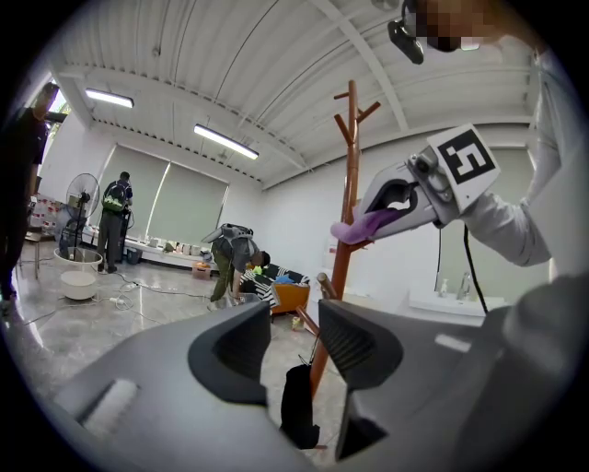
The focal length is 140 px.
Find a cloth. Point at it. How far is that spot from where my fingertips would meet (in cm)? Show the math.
Where the fingertips would meet: at (307, 298), depth ≈ 11.0 cm
Cloth: at (365, 225), depth ≈ 17.2 cm
Forward = object depth - fingertip depth = 17.2 - 11.0 = 6.2 cm
Right of the fingertips ≈ 8.2 cm
Down from the fingertips ≈ -6.6 cm
Straight-line distance = sqrt(forward^2 + right^2 + down^2) = sqrt(6.2^2 + 8.2^2 + (-6.6)^2) = 12.2 cm
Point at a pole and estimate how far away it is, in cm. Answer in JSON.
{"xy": [350, 166], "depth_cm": 31.7}
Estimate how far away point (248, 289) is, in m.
2.05
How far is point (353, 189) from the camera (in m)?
0.31
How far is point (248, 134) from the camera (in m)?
1.81
